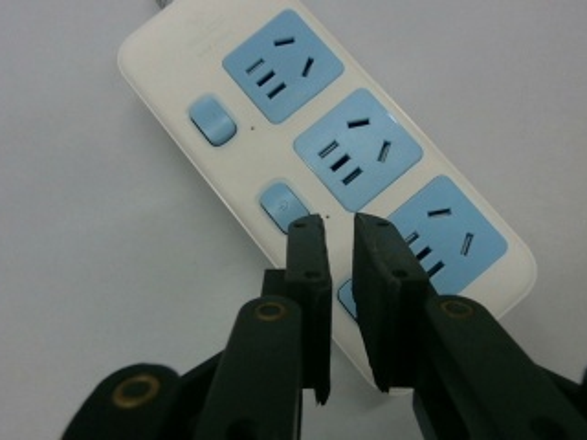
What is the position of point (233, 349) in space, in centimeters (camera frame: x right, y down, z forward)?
(-0.9, 2.0, 6.2)

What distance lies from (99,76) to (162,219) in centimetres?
7.5

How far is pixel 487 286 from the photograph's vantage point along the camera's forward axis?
0.129 m

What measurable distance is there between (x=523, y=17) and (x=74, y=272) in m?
0.226

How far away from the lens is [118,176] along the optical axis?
0.179m

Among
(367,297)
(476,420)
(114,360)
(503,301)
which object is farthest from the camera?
(114,360)

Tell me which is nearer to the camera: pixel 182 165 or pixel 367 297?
pixel 367 297

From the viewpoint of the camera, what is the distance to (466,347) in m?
0.061

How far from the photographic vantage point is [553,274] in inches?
6.12

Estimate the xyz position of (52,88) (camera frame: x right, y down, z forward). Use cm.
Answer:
(-11.2, -6.1, 18.8)

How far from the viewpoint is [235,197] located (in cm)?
14.2

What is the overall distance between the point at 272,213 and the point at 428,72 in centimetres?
9.7

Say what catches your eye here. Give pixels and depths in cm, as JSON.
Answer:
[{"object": "blue switch", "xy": [281, 202], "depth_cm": 13.8}, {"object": "strip", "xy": [321, 154], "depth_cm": 14.1}]

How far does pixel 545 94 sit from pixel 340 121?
3.79 inches

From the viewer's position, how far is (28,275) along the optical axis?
17.6 centimetres

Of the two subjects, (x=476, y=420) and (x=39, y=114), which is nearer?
(x=476, y=420)

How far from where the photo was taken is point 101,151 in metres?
0.181

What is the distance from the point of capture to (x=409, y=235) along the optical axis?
134mm
